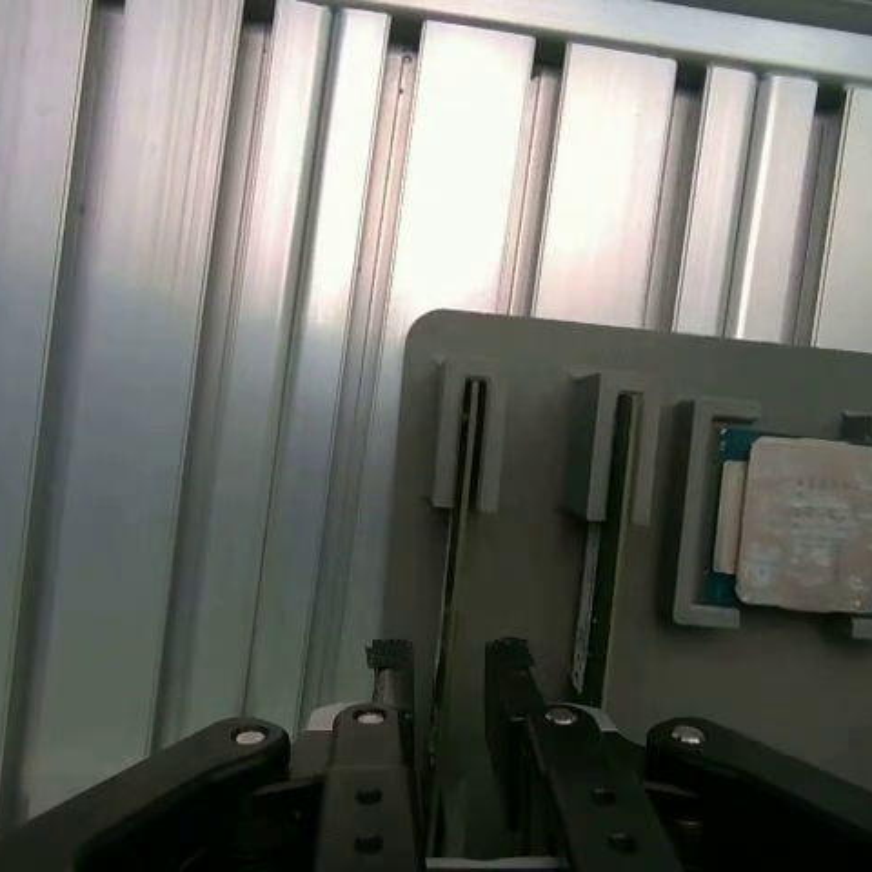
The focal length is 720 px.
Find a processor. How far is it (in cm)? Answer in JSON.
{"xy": [812, 529], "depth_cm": 17.9}
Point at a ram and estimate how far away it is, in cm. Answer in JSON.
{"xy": [460, 509], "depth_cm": 16.9}
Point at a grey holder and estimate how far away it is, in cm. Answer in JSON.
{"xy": [542, 618], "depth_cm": 18.9}
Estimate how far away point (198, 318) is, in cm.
19.3
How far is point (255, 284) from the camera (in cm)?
19.4
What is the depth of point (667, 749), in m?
0.098
